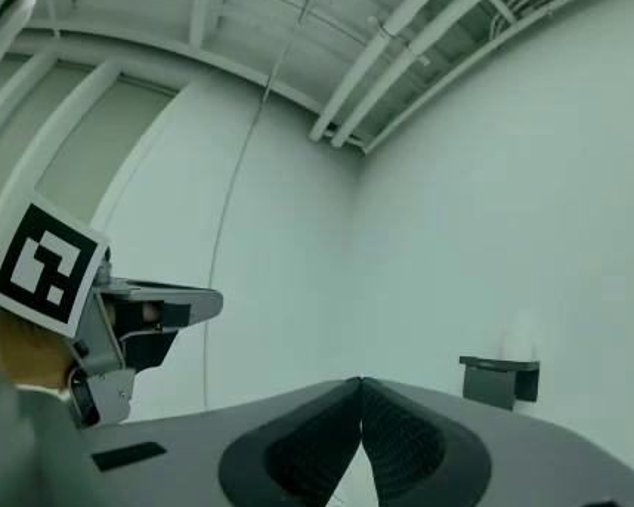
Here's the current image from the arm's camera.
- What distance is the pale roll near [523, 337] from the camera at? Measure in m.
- 0.386 m.
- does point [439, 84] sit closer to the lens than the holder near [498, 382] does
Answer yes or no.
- No.
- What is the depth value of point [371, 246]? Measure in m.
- 1.223 m.
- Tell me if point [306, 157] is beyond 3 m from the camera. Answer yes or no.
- No.
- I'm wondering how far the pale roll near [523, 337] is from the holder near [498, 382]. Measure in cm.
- 16.6 cm.
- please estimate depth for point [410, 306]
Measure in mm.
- 811 mm.
